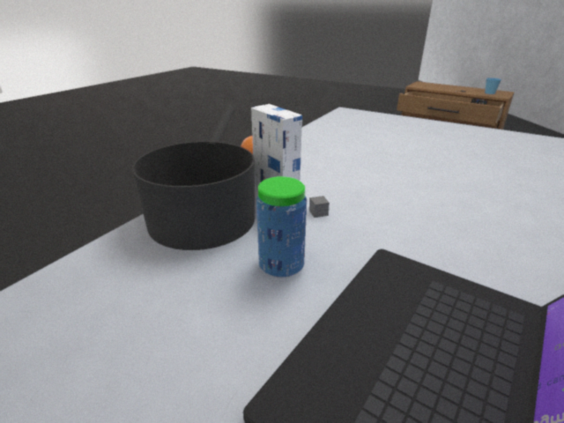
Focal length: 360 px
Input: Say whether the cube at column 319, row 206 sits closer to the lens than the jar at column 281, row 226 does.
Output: No.
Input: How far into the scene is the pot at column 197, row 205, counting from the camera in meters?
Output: 0.545 m.
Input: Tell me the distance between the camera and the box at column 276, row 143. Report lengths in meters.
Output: 0.621 m.
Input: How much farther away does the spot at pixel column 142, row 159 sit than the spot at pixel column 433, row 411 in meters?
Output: 0.285 m.
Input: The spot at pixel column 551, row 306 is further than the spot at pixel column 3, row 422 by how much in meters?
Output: 0.100 m.
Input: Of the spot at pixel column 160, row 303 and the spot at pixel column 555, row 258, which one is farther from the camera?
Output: The spot at pixel column 555, row 258.
